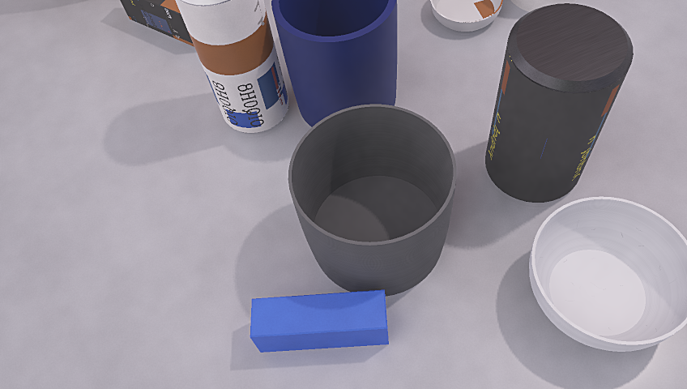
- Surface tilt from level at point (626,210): 86°
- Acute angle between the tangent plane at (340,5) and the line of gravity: 1°
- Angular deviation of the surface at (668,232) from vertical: 3°
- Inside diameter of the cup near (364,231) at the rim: 92mm
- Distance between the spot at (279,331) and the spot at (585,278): 194mm
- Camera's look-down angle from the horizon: 58°
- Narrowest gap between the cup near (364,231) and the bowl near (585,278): 50mm
